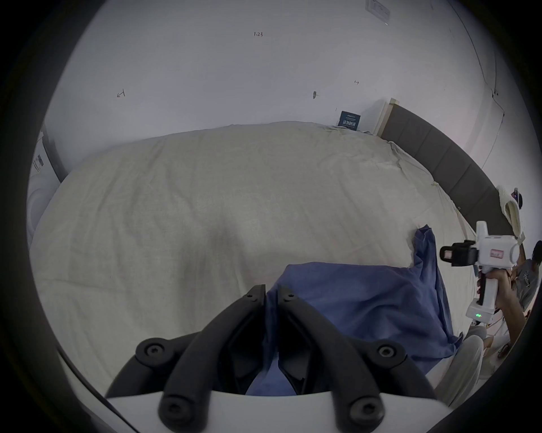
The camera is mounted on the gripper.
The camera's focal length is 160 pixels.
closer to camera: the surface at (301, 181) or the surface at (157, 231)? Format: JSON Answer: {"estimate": "surface at (157, 231)"}
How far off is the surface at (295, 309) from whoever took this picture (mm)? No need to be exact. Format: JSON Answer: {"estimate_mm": 75}
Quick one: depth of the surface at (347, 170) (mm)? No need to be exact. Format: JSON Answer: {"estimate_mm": 476}
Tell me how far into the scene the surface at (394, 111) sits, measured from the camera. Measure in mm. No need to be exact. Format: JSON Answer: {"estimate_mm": 703}
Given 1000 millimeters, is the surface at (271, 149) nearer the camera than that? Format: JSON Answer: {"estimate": true}
